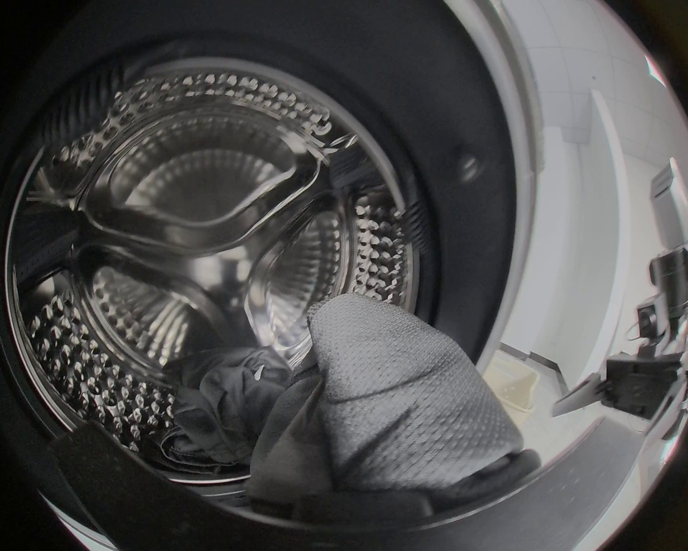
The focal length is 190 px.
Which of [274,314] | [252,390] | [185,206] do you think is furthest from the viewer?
[274,314]

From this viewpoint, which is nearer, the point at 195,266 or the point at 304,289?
the point at 195,266

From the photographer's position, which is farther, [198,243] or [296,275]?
[296,275]

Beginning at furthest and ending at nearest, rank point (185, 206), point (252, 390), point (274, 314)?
1. point (274, 314)
2. point (185, 206)
3. point (252, 390)

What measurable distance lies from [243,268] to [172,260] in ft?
0.34

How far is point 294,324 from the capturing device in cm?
37.0

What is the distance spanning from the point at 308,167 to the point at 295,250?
0.15 meters

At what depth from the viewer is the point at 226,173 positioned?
0.730 ft

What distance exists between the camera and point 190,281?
0.719 feet

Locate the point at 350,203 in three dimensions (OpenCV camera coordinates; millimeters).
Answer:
(16, -139, 349)

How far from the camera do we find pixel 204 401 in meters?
0.13

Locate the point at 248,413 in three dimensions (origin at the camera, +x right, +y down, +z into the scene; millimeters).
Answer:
(-96, 141, 150)

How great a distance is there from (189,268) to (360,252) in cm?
29.6

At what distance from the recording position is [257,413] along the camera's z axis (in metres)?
0.16

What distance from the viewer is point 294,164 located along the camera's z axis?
0.920ft

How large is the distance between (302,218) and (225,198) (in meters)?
0.13

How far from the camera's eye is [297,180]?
0.946 feet

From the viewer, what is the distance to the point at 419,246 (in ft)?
0.40

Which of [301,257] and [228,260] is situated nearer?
[228,260]

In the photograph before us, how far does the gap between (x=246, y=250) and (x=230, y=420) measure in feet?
0.70

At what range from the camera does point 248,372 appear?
16.9 centimetres

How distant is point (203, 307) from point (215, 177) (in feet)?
0.63

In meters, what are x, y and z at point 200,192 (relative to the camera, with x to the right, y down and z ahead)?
(-0.202, -0.117, 0.211)
